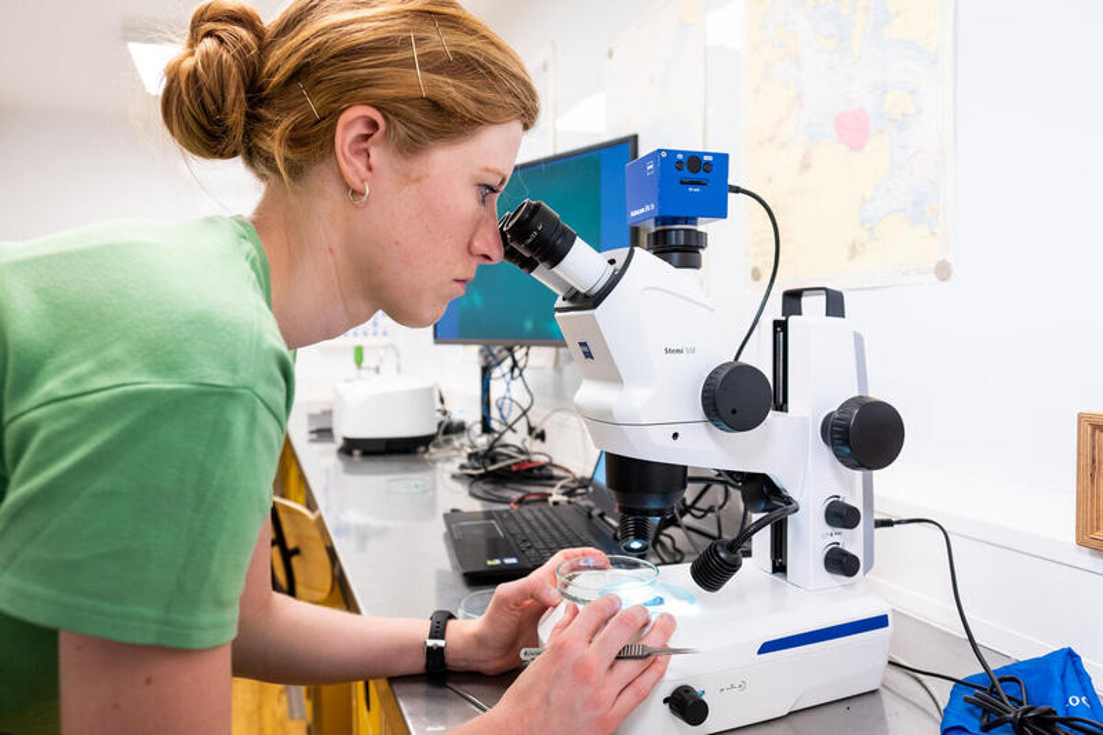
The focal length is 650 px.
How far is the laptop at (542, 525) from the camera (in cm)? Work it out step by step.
Edges: (448, 552), (614, 513)
Physical span ~ 28.7 cm
Apparent span = sqrt((614 - 448)**2 + (552 - 513)**2) = 171 px
Distance = focal length * physical span / apparent span = 650 * 28.7 / 171 = 109.1 cm
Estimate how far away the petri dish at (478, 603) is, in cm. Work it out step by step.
Edges: (458, 618), (494, 589)
Physical span ~ 6.0 cm
Apparent span = sqrt((494 - 458)**2 + (618 - 589)**2) = 46 px
Distance = focal length * physical span / apparent span = 650 * 6.0 / 46 = 84.8 cm
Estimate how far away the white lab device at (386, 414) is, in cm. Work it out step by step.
Edges: (332, 414), (440, 414)
Physical span ~ 32.1 cm
Apparent span = 440 - 332 = 108 px
Distance = focal length * physical span / apparent span = 650 * 32.1 / 108 = 193.2 cm
